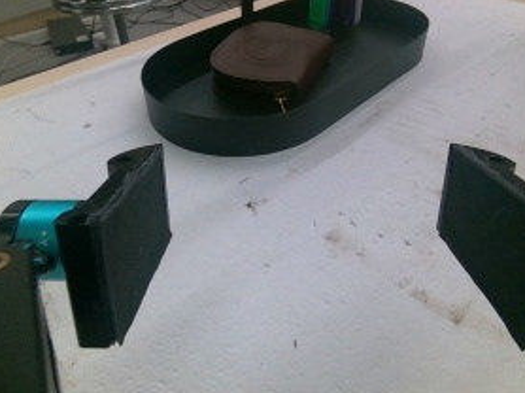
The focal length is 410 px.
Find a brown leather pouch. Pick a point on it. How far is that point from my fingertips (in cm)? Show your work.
Where the fingertips would meet: at (303, 193), depth ~ 11.4 cm
Brown leather pouch: at (269, 57), depth ~ 33.1 cm
Forward = object depth - fingertip depth = 33.1 - 11.4 = 21.7 cm
Right of the fingertips ~ -0.9 cm
Down from the fingertips ~ -9.5 cm
Straight-line distance = sqrt(forward**2 + right**2 + down**2) = sqrt(21.7**2 + (-0.9)**2 + (-9.5)**2) = 23.7 cm
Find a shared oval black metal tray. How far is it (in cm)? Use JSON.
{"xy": [208, 125], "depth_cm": 26.5}
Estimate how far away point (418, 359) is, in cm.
16.9
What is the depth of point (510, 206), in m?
0.081
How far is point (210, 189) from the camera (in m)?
0.253
